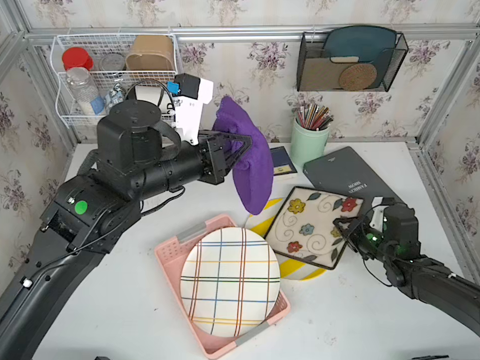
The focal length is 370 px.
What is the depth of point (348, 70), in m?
0.98
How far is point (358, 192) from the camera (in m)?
1.05
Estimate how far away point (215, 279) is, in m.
0.89
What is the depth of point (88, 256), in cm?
39.3
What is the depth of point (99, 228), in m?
0.39
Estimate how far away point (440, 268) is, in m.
0.64
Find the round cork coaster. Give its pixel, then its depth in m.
(355, 77), 0.996 m
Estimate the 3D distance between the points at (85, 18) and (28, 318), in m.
0.82
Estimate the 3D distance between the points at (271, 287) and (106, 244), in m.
0.50
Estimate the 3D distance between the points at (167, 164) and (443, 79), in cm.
98.2
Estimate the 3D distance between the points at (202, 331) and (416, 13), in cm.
95.6
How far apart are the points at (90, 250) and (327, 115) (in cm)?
84.4
